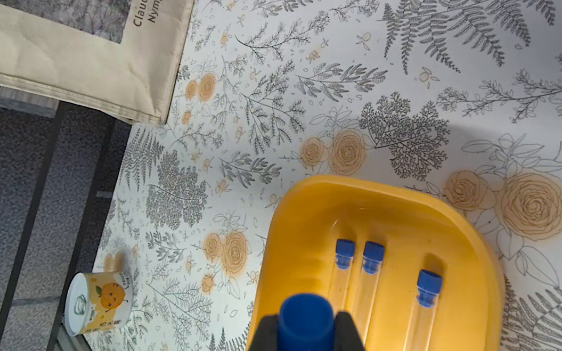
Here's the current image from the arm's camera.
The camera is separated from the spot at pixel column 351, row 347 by 8 centimetres.
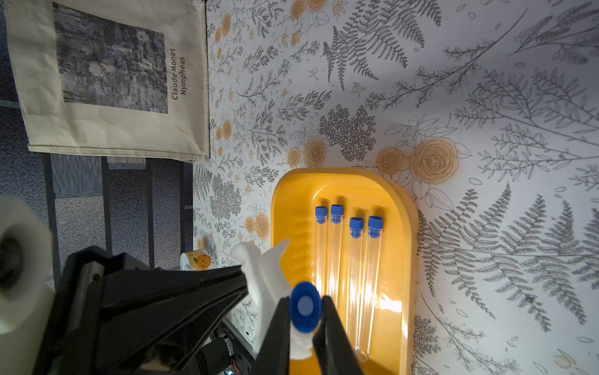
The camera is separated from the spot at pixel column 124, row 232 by 58 centimetres.
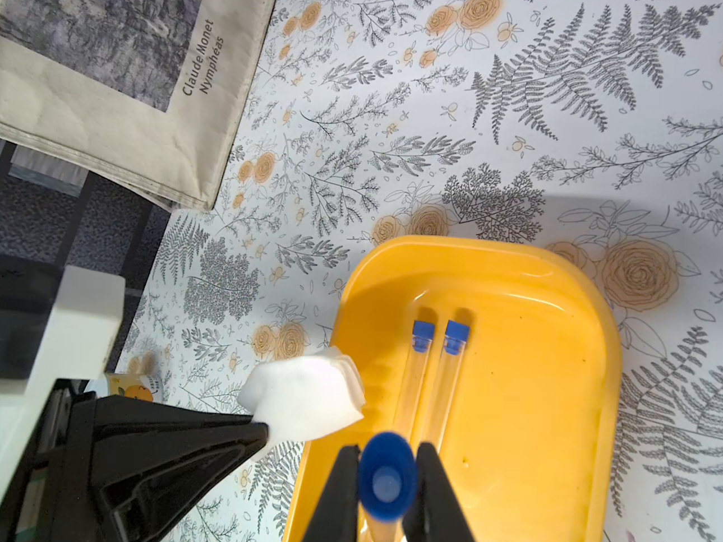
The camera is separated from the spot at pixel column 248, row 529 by 35 centimetres.
